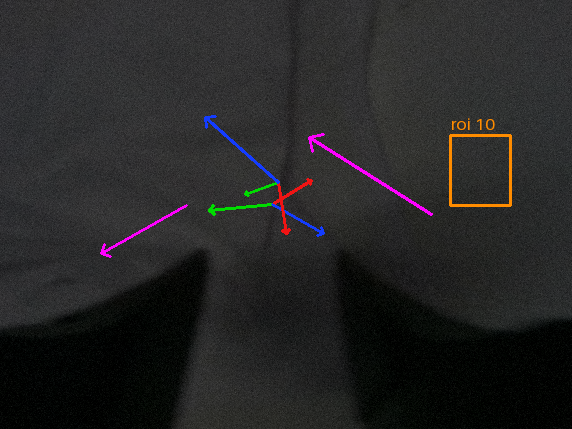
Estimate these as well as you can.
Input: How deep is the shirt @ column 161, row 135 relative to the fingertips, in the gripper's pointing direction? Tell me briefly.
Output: 7.3 centimeters.
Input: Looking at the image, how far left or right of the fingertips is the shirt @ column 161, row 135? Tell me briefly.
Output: For the shirt @ column 161, row 135: 6.2 centimeters to the left.
